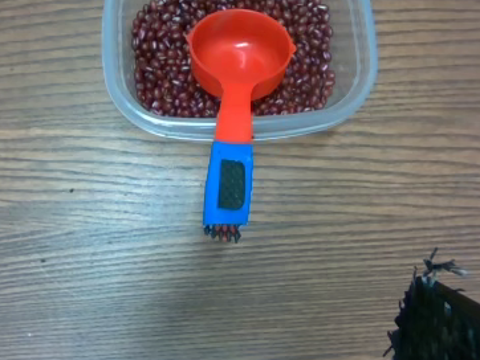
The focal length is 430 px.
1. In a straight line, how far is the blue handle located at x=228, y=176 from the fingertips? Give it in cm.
12.5
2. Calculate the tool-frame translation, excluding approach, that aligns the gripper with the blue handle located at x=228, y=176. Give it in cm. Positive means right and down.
1.5, 3.6
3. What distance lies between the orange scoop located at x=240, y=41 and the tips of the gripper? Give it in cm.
22.7
